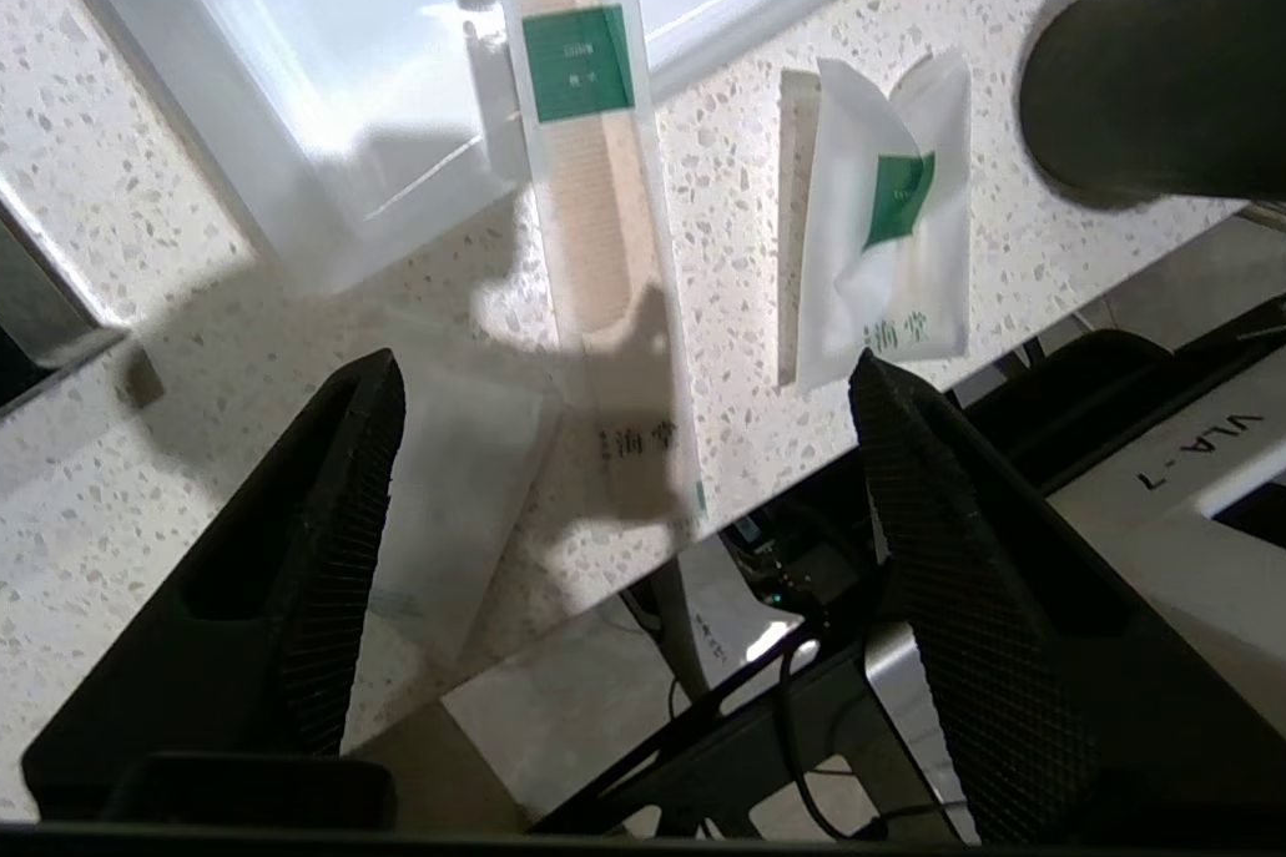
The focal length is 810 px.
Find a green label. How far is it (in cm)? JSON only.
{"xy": [576, 41], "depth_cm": 23.0}
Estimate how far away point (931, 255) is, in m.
0.252
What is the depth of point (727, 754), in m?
0.379
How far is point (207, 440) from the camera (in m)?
0.242
